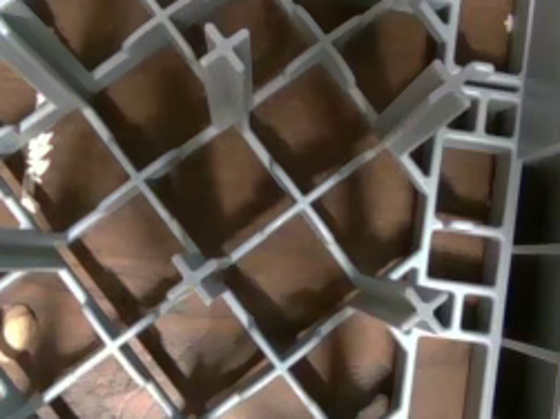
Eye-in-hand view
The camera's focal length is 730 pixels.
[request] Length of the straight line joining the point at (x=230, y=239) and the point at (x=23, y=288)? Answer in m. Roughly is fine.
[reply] roughly 0.07 meters
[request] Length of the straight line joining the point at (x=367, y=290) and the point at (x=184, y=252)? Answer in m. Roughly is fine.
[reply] roughly 0.06 meters
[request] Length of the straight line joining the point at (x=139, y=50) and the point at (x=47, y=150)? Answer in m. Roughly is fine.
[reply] roughly 0.05 meters
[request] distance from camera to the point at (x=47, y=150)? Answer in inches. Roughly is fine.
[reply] It's 10 inches away.
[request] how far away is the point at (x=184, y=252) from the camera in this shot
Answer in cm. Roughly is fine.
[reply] It's roughly 25 centimeters from the lens.
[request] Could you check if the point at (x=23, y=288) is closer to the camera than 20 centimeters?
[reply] Nope
